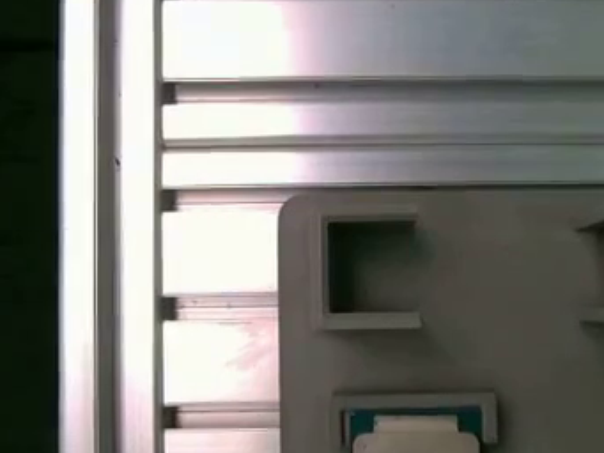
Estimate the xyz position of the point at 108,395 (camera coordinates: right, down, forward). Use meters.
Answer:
(-0.070, 0.062, 0.263)

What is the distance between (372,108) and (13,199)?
0.992 meters

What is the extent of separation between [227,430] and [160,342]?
0.041 meters

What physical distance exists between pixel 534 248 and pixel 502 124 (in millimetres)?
49

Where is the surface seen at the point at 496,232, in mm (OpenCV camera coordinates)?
(71, 2, 251)

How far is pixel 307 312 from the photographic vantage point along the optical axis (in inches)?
9.98

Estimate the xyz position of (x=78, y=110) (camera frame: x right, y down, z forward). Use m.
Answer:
(-0.081, -0.042, 0.271)

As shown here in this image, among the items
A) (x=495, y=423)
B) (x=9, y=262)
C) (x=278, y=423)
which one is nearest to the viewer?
(x=495, y=423)

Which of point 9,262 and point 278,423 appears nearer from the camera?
point 278,423

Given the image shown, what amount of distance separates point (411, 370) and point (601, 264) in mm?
79

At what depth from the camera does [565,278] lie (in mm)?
247

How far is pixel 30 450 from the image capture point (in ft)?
3.605

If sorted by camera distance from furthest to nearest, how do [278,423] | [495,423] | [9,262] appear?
[9,262]
[278,423]
[495,423]

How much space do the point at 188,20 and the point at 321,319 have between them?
131 millimetres

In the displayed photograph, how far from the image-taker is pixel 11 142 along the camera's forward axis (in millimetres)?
1148

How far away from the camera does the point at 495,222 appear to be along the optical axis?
25.2 cm

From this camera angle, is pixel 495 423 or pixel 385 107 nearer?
pixel 495 423

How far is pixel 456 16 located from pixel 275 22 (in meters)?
0.068

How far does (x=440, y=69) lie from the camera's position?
10.38 inches

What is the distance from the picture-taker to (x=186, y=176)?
0.268 m

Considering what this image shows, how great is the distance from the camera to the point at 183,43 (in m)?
0.273

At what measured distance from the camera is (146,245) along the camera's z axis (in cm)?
26.7

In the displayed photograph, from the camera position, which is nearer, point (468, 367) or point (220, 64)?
point (468, 367)
